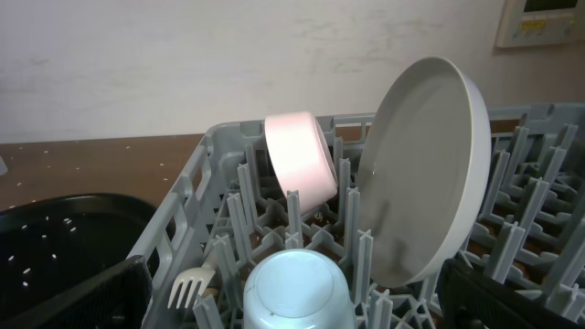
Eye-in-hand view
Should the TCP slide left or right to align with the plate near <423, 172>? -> right
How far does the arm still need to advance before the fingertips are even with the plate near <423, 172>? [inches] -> about 6.0 in
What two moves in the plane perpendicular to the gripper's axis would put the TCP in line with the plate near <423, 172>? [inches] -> 4.4 in to the right, then 1.5 in down
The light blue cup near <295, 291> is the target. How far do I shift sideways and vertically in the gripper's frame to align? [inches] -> 0.1 in to the right, then 2.3 in down
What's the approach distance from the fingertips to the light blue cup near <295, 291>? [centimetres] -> about 4.5 cm
